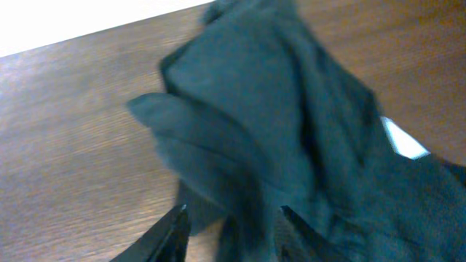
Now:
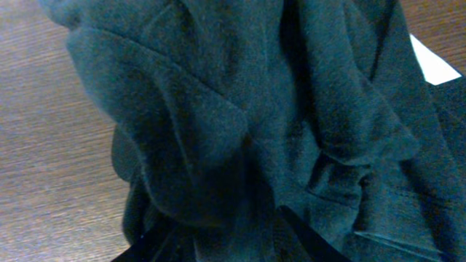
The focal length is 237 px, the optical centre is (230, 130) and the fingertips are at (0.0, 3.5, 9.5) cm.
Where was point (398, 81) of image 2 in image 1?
[381, 156]
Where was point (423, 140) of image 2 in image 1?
[404, 200]
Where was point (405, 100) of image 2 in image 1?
[387, 172]
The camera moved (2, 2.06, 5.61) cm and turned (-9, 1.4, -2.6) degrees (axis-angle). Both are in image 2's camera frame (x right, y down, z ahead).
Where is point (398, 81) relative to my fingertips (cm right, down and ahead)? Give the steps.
In image 1: (381, 156)
Lens distortion: small
Corrected for the turn = (381, 156) rotated by (9, -1.4, 2.6) degrees = (372, 125)
Disparity in y = 125 - 81 = 44 px
Pixels from centre = 125 - 130 = -5 px
Depth = (focal length · move down - pixels from centre · move ahead) / disparity = (237 · 2.06 - (-5) · 5.61) / 44 = (488.22 - (-28.05)) / 44 = 516.27 / 44 = 11.7 cm
Right of the camera = (x - centre x) · depth / focal length = (398 - 230) · 11.7 / 237 = 8.3 cm
Down from the camera = (y - centre y) · depth / focal length = (81 - 130) · 11.7 / 237 = -2.4 cm
From the fingertips = (right, down, depth) - fingertips = (8.3, -2.4, 11.7) - (0.0, 3.5, 9.5) = (8.3, -5.9, 2.2) cm
Between the fingers? no
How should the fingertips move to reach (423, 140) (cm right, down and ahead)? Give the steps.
In image 1: (404, 200)
Lens distortion: small
Corrected for the turn = (404, 200) rotated by (9, -1.4, 2.6) degrees = (387, 167)
Disparity in x = 387 - 423 = -36 px
Pixels from centre = 387 - 230 = 157 px
Depth = (focal length · move right - pixels from centre · move ahead) / disparity = (237 · 2 - 157 · 5.61) / (-36) = (474 - 880.77) / (-36) = -406.77 / (-36) = 11.3 cm
Right of the camera = (x - centre x) · depth / focal length = (423 - 230) · 11.3 / 237 = 9.2 cm
Down from the camera = (y - centre y) · depth / focal length = (140 - 130) · 11.3 / 237 = 0.5 cm
From the fingertips = (right, down, depth) - fingertips = (9.2, 0.5, 11.3) - (0.0, 3.5, 9.5) = (9.2, -3.0, 1.8) cm
Between the fingers? no
